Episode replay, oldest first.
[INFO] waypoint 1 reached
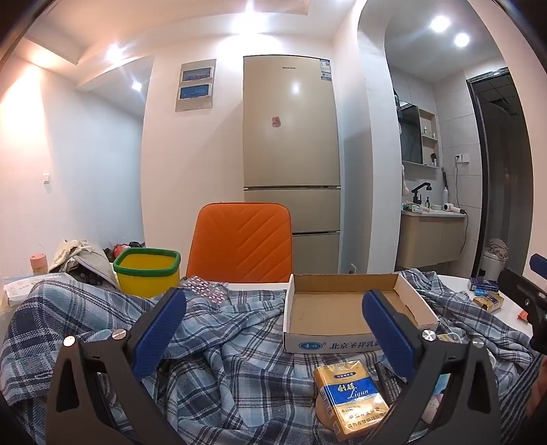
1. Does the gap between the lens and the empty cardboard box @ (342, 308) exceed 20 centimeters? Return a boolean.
True
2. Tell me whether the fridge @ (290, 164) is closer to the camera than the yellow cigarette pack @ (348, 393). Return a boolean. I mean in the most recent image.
False
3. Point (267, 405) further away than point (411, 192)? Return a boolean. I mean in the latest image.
False
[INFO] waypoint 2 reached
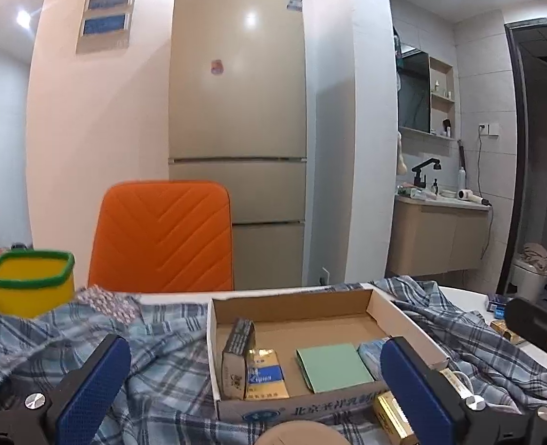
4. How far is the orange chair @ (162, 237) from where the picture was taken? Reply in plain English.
The distance between the lens and the orange chair @ (162, 237) is 66.1 centimeters.
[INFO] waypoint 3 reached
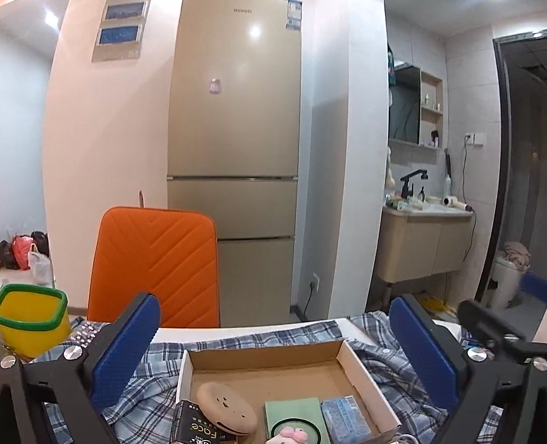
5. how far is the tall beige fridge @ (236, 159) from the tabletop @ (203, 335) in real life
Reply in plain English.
The tall beige fridge @ (236, 159) lies at a distance from the tabletop @ (203, 335) of about 71.8 centimeters.
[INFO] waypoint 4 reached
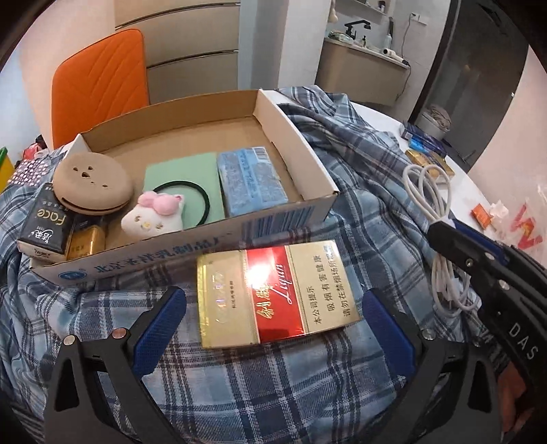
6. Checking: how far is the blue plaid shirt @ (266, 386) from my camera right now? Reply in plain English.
The blue plaid shirt @ (266, 386) sits 9.7 centimeters from the camera.
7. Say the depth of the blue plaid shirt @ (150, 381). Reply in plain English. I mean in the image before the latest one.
The blue plaid shirt @ (150, 381) has a depth from the camera of 30.4 centimeters.
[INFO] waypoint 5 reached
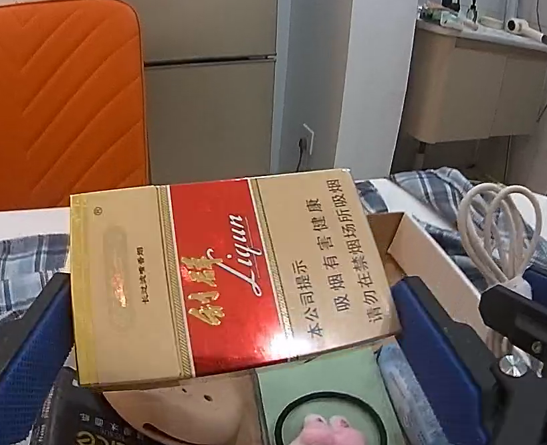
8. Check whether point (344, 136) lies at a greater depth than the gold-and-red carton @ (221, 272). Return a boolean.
True
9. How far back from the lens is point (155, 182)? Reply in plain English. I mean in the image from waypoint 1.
Point (155, 182) sits 149.4 centimeters from the camera.
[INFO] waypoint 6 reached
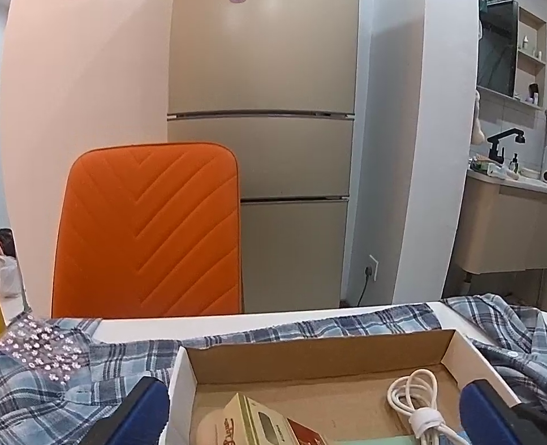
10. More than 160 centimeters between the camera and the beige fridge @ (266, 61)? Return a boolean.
False
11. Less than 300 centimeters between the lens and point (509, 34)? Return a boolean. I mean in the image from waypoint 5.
True
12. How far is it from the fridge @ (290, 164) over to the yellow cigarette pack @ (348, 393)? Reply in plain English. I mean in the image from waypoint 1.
The straight-line distance between the fridge @ (290, 164) and the yellow cigarette pack @ (348, 393) is 102.9 centimeters.
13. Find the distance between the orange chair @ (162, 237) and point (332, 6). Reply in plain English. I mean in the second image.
Point (332, 6) lies at a distance from the orange chair @ (162, 237) of about 148.6 centimeters.
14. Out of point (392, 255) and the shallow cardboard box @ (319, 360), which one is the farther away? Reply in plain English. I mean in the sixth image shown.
Comparing how far point (392, 255) and the shallow cardboard box @ (319, 360) are from the camera, the farther is point (392, 255).
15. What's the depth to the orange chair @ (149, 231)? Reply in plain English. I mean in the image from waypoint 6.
The estimated depth of the orange chair @ (149, 231) from the camera is 54.6 centimeters.
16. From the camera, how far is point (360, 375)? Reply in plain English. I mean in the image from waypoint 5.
Point (360, 375) appears at a camera distance of 22.0 centimeters.
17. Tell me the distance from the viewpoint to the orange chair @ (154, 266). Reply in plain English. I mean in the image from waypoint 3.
The distance from the camera to the orange chair @ (154, 266) is 62.9 centimeters.
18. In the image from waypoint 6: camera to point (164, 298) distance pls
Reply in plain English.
The range from the camera to point (164, 298) is 54.9 centimeters.
